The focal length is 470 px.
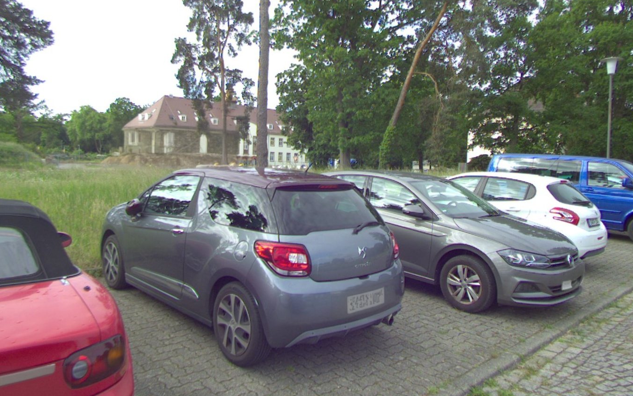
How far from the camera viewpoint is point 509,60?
48.9 meters

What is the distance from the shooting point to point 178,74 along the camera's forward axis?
49758mm

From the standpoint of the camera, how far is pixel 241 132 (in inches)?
2054

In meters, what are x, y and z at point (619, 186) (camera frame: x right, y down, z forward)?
(7.09, -0.29, 11.61)

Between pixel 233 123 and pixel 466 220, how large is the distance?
162 ft

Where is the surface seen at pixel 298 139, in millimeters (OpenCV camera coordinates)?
(-2917, -9141, 75280)

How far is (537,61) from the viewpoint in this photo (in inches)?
2073

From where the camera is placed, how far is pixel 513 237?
5139 millimetres

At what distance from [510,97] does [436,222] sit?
43.1m

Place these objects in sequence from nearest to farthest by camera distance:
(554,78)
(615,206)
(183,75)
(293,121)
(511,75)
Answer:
(615,206) → (554,78) → (183,75) → (511,75) → (293,121)

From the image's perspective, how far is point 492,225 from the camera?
17.7ft

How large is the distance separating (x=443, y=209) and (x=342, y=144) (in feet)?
124

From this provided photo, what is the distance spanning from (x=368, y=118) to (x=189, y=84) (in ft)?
74.2

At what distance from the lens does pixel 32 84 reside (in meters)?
39.4

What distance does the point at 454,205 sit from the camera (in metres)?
6.09

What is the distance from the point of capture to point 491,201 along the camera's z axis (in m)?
6.67

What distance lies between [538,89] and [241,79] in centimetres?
3173

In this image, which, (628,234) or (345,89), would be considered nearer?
(628,234)

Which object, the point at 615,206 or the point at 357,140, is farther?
the point at 357,140

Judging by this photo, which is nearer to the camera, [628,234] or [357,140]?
[628,234]

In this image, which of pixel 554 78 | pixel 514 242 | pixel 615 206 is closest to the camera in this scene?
pixel 514 242

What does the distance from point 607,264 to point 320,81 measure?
3883cm

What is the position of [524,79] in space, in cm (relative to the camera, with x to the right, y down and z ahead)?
(2129, -1183, 4929)
